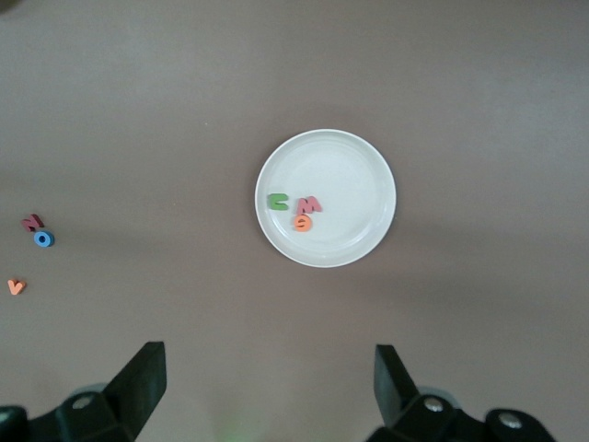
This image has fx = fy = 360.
What's the 3D distance pixel (189, 188) to pixel (548, 234)? Tell me briefly.
Answer:
Approximately 54.2cm.
Please compute the straight-line distance between pixel (136, 278) and pixel (298, 175). Tell me briefly.
Answer:
Approximately 30.8cm.
Quick one: depth of pixel (173, 366)? Tell me briefly.
Answer:
About 60.6cm.
Pixel (136, 278) is how far from the camera? Answer in a sentence.
Answer:
That's 56.8cm.
How far does the camera sit from pixel (189, 188)? Tell me briefly.
Answer:
Maybe 53.0cm.
I need to know which of pixel (308, 366) and pixel (298, 175) is farther from the camera. Answer in a sentence.
Answer:
Pixel (308, 366) is further.
Need depth of pixel (330, 336) from the camera. Answer in a sentence.
Answer:
It's roughly 58.2cm from the lens.
